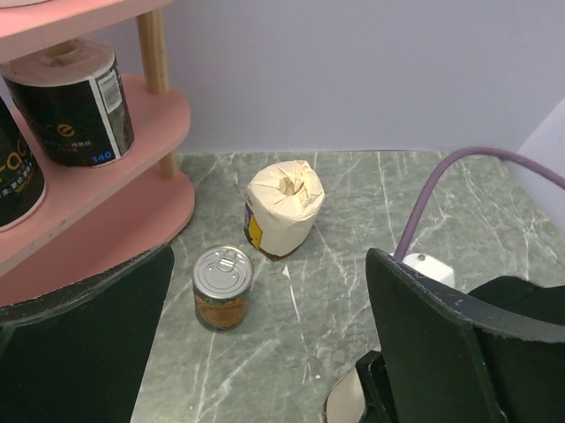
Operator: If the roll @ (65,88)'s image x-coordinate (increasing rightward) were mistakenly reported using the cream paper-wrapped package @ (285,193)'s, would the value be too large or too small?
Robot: too large
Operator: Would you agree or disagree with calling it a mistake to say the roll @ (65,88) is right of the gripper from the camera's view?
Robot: agree
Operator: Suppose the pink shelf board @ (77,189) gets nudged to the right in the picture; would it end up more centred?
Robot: yes
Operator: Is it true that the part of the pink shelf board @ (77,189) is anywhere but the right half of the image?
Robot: yes
